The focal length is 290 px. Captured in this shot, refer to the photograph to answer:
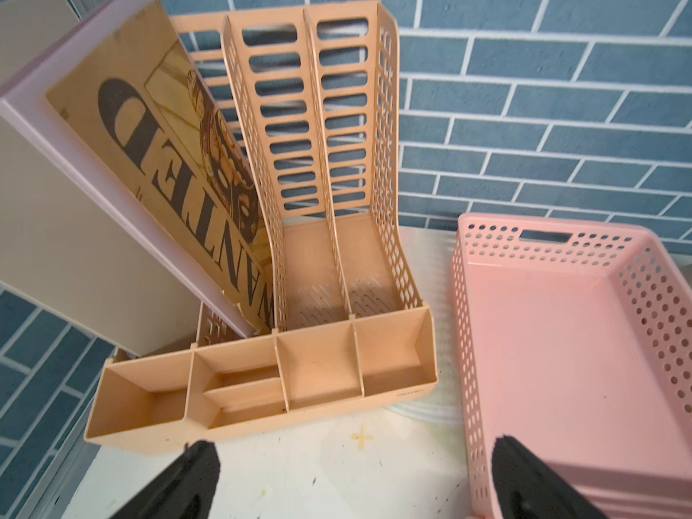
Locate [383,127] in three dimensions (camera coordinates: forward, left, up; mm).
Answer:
(373, -47, 153)

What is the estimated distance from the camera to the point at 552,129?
1.246 ft

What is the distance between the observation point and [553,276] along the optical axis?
430 mm

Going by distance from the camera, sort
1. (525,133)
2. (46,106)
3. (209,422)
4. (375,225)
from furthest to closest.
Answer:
(375,225) → (525,133) → (209,422) → (46,106)

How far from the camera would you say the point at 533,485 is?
7.0 cm

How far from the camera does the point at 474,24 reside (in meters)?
0.323

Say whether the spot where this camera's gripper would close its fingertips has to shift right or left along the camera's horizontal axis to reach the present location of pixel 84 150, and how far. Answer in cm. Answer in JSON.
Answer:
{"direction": "left", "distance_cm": 13.6}

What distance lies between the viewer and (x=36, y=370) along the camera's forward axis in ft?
1.096

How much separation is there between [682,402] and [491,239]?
0.261m

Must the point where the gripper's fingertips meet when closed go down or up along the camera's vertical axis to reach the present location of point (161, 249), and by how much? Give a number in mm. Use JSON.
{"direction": "up", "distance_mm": 62}

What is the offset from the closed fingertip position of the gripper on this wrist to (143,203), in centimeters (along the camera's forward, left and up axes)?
(9.4, 12.8, 8.8)

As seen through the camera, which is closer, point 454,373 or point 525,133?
point 454,373

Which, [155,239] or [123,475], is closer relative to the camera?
[155,239]

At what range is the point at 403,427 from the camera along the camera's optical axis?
1.027 ft

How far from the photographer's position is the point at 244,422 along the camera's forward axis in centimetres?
28.5

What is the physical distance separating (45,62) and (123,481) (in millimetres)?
353

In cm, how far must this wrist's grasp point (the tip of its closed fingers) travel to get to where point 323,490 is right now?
25.3

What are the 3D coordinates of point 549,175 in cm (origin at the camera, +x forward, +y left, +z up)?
(42.3, -29.7, 11.3)

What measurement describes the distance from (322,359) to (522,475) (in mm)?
271

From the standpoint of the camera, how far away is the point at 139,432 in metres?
0.247

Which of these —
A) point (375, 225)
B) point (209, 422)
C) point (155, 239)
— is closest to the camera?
point (155, 239)

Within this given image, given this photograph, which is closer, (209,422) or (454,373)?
(209,422)

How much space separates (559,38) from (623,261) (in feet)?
0.935

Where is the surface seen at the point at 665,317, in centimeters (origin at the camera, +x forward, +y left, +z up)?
(32.9, -37.9, -6.4)

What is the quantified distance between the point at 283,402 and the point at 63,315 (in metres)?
0.207

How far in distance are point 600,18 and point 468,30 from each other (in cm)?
12.6

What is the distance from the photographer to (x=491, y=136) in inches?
15.75
